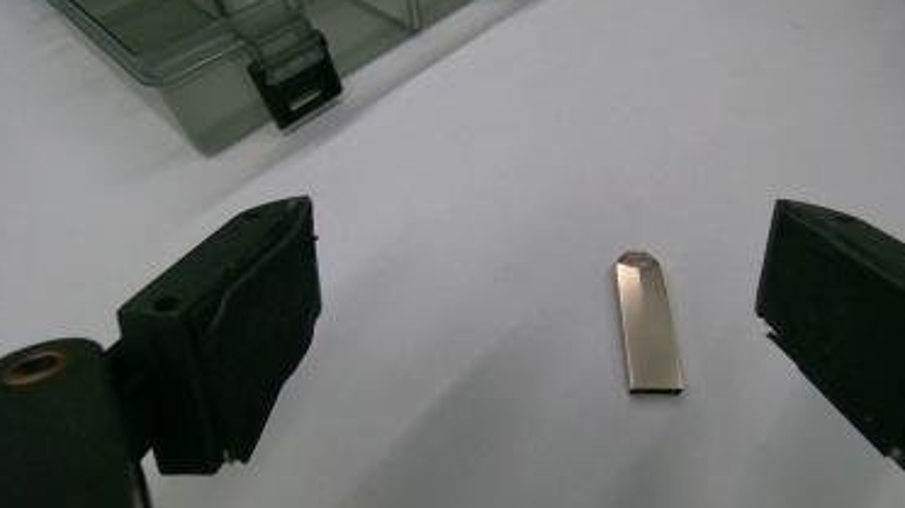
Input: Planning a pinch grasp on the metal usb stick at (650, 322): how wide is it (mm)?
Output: about 13 mm
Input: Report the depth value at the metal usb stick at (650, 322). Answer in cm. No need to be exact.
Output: about 13 cm
